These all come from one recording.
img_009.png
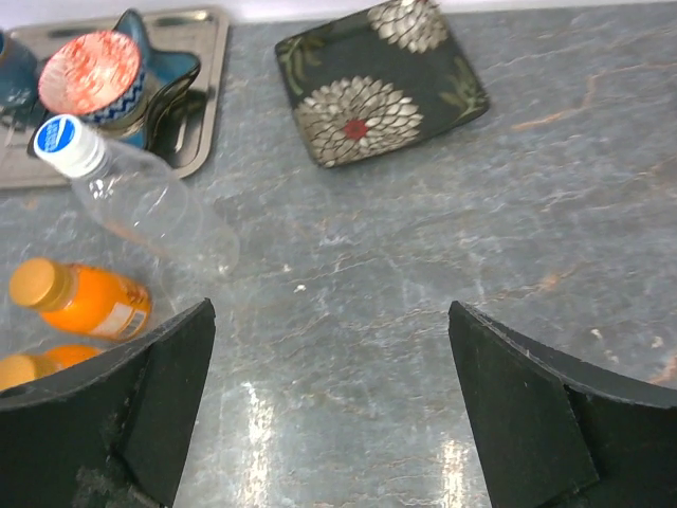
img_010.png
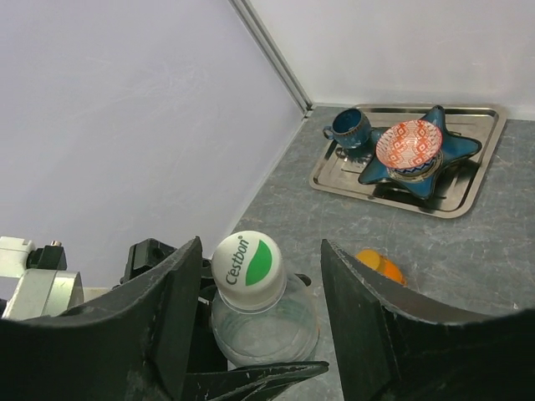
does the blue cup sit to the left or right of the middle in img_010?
right

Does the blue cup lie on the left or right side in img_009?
left

